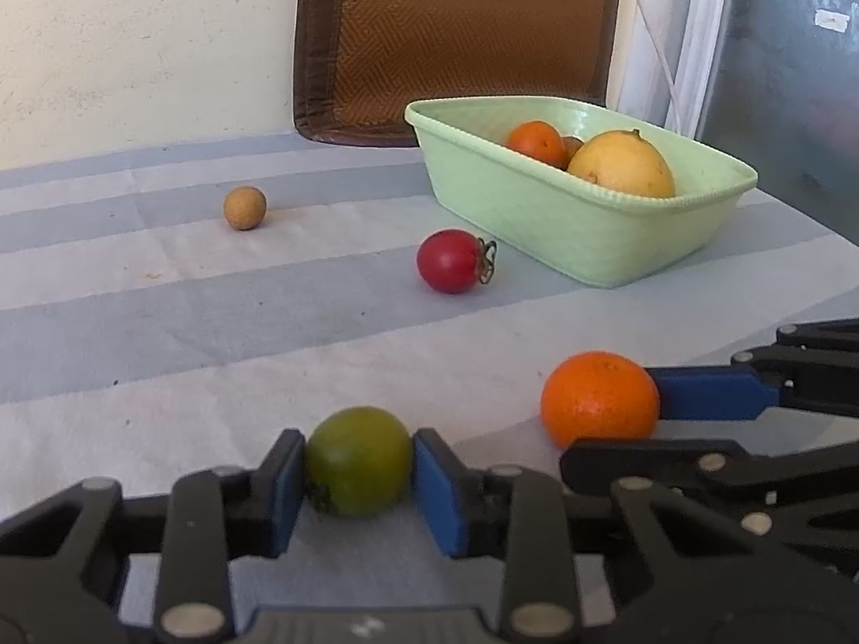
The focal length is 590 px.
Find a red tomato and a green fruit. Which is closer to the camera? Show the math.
Red tomato: pixel (455, 261), depth ≈ 24.4 cm
Green fruit: pixel (359, 457), depth ≈ 14.0 cm
Comparison: 14.0 < 24.4
Closer to the camera: green fruit
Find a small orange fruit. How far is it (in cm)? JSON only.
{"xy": [596, 393], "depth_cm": 16.5}
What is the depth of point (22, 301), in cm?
23.2
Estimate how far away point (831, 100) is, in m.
0.441
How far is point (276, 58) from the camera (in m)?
0.469
